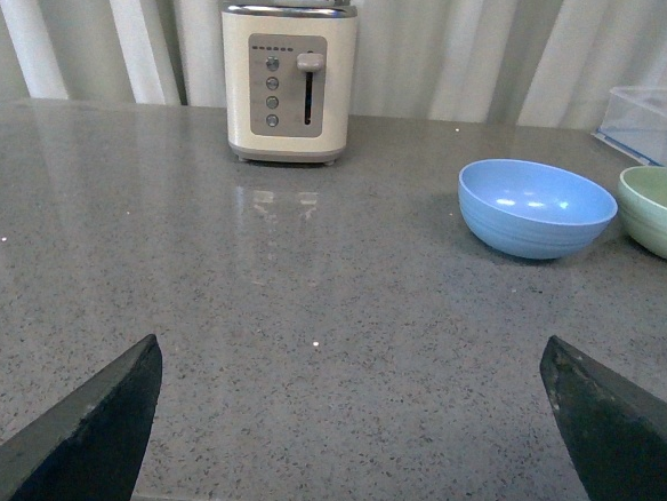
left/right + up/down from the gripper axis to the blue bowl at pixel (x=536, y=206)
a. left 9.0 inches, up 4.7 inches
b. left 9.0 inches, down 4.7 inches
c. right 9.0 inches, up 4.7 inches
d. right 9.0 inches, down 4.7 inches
d
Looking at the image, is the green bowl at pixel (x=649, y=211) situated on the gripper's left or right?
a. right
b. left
a
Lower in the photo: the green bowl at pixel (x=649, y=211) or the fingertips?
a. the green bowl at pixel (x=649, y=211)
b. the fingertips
b
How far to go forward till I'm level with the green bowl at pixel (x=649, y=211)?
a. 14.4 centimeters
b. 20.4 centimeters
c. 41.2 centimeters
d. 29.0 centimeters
d
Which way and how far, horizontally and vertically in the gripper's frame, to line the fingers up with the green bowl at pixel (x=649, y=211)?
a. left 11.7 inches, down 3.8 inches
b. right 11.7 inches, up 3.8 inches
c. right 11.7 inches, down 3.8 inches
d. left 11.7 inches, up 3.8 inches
c
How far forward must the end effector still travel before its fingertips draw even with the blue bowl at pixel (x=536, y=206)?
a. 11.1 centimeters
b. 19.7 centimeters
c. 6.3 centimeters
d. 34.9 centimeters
d
